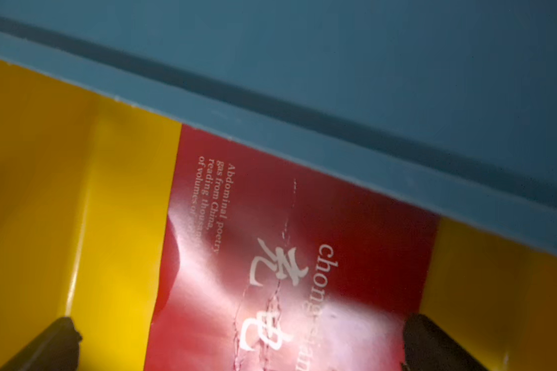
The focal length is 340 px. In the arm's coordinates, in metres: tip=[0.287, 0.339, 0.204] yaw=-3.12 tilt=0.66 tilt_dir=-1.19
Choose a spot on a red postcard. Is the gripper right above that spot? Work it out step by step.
Red postcard: at (292, 294)
Where the gripper would land: (262, 298)
Gap right in the picture ≈ 0.012 m
Gap up in the picture ≈ 0.003 m
Picture right, in the arm's axes = (cos(yaw), sin(yaw)) = (cos(-3.12), sin(-3.12)) = (-1.000, -0.022)
Picture up, in the arm's axes = (-sin(yaw), cos(yaw)) = (0.022, -1.000)
Move = gap right × picture right + gap up × picture up = 0.012 × (-1.000, -0.022) + 0.003 × (0.022, -1.000) = (-0.012, -0.003) m
Goal = tip + move = (0.287, 0.339) + (-0.012, -0.003) = (0.275, 0.336) m
Length of the move = √((-0.012)² + (-0.003)²) = 0.012 m
Lined up (within 0.02 m)? 0.012 < 0.02, so yes
